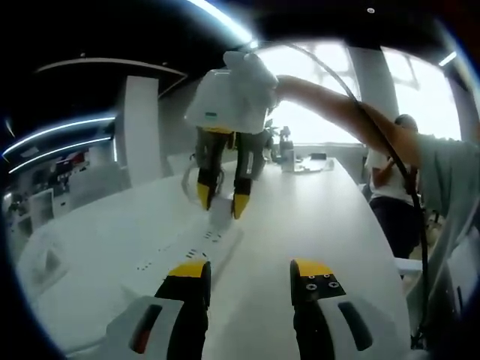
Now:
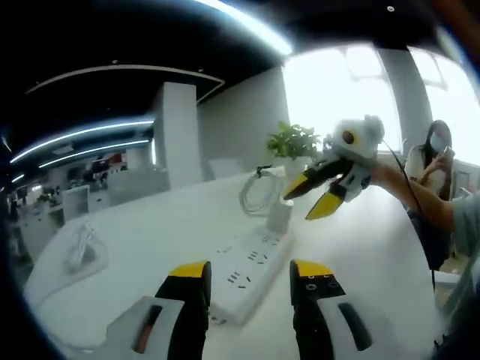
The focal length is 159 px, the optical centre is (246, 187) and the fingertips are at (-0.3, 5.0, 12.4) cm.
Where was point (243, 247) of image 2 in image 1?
[184, 242]
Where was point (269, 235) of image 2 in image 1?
[212, 230]
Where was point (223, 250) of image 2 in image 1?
[163, 249]
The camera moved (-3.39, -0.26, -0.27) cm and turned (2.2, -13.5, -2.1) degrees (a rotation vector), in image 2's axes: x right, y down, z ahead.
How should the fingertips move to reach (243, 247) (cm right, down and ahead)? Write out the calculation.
In image 1: (184, 242)
Lens distortion: too large to triangulate
Depth ≈ 21.3 cm
Right of the camera ≈ -0.4 cm
Down from the camera ≈ 8.5 cm
Offset = (right, down, depth) - fingertips = (-0.4, 8.5, 21.3) - (-0.3, 5.0, 12.4) = (-0.1, 3.5, 8.9) cm
Between the fingers? no
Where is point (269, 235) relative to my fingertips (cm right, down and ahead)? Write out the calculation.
In image 1: (212, 230)
Lens distortion: too large to triangulate
Depth ≈ 24.4 cm
Right of the camera ≈ 3.8 cm
Down from the camera ≈ 7.7 cm
Offset = (right, down, depth) - fingertips = (3.8, 7.7, 24.4) - (-0.3, 5.0, 12.4) = (4.1, 2.7, 12.0) cm
Between the fingers? no
